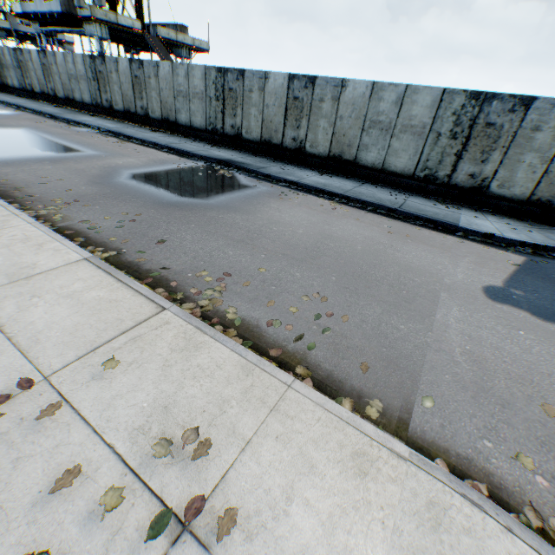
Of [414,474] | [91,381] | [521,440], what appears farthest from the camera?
[521,440]

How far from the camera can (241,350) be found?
3.15m

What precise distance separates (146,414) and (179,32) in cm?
4162

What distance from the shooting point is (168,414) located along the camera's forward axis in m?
2.44

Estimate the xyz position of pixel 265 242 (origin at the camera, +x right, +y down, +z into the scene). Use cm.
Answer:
(-26, -77, 605)

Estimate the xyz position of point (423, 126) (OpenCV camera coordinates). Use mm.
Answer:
(5257, -5445, 9984)

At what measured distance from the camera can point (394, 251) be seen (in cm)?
645

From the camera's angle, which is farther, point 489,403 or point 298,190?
point 298,190

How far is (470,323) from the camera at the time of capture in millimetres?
4457

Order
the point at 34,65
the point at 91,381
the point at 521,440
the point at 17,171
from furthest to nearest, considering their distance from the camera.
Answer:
the point at 34,65 > the point at 17,171 > the point at 521,440 > the point at 91,381

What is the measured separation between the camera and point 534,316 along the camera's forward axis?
4832 mm

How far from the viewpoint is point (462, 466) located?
8.39 feet

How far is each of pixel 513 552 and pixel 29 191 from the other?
10.1m

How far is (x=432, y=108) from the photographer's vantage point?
966 centimetres

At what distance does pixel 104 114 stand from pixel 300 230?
2042 cm

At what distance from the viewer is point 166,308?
11.8 ft

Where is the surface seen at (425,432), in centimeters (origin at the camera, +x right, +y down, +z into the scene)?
(149, 156, 280)

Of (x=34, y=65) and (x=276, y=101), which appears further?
(x=34, y=65)

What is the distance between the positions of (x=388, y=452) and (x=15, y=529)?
8.79ft

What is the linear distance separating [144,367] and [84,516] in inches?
47.2

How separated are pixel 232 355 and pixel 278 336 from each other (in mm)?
796

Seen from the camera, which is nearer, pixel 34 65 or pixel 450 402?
pixel 450 402

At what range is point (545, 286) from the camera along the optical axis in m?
5.87
